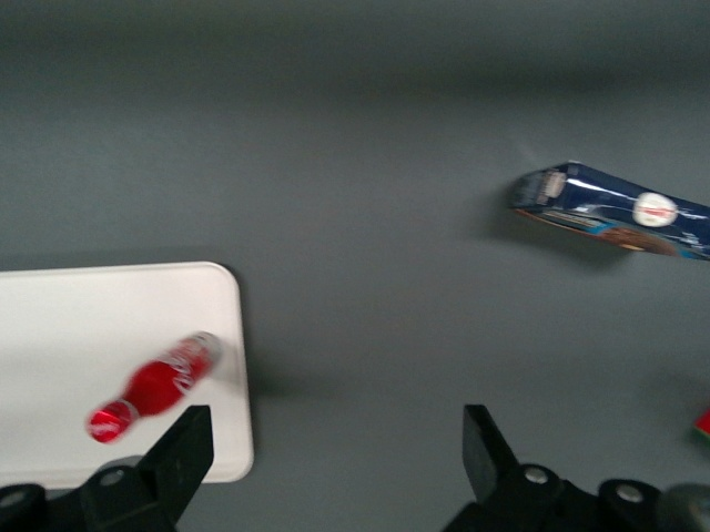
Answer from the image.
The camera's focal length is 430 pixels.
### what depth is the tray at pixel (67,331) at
50.2 cm.

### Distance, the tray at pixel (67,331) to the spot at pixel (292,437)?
29.5 cm.

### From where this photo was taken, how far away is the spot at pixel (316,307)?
50.0 cm.

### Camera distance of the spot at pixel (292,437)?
51.6 cm.

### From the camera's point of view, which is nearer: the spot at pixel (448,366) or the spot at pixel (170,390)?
The spot at pixel (170,390).

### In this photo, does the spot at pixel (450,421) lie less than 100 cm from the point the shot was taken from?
Yes.

